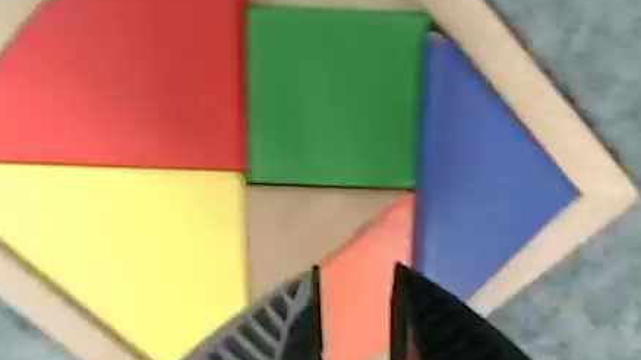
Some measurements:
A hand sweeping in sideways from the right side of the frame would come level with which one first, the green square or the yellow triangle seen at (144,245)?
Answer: The green square.
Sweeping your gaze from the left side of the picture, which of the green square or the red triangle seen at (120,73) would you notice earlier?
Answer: The red triangle.
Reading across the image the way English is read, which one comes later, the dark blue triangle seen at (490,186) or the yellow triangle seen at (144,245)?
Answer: The dark blue triangle.
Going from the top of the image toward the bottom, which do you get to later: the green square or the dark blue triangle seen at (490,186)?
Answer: The dark blue triangle.
